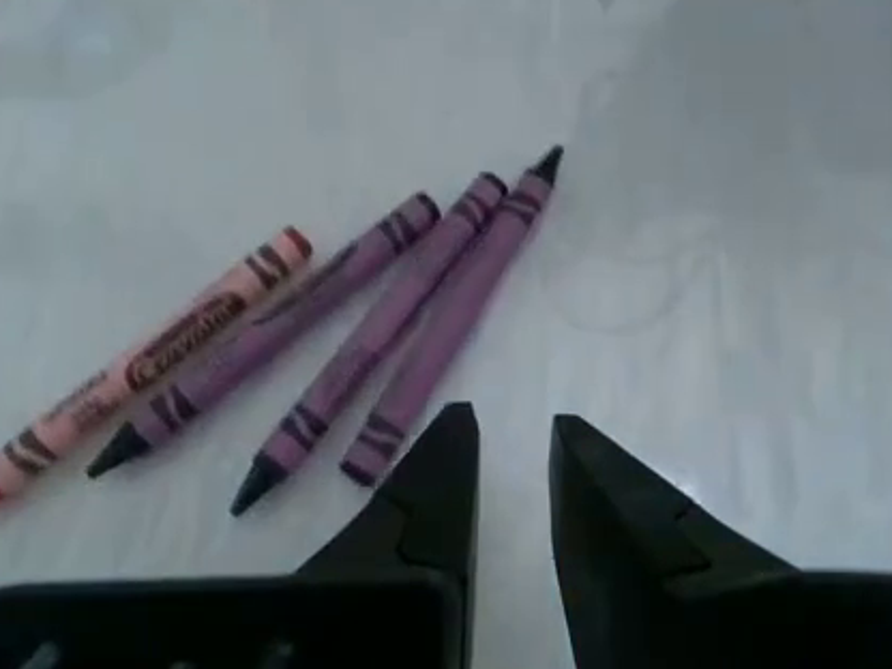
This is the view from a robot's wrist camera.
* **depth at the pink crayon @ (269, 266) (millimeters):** 169
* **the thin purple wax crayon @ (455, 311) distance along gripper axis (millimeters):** 61
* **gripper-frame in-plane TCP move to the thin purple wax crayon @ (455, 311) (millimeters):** 9 to the left, then 1 up
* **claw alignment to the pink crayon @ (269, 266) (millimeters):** 54 to the left, then 10 up
